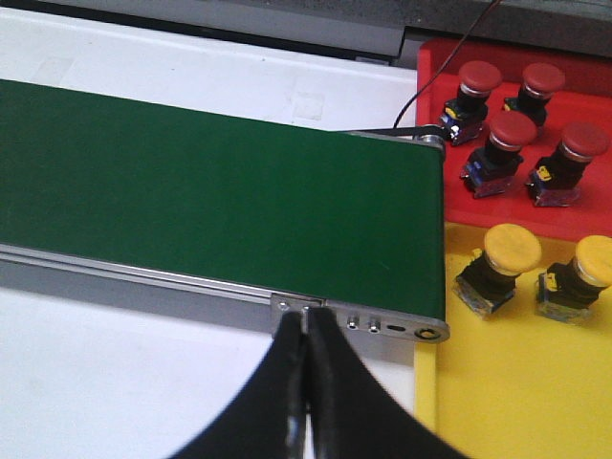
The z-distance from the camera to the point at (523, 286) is 38.1 centimetres.
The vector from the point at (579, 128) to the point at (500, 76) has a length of 8.2 centimetres.
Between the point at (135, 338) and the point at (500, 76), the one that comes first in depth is the point at (135, 338).
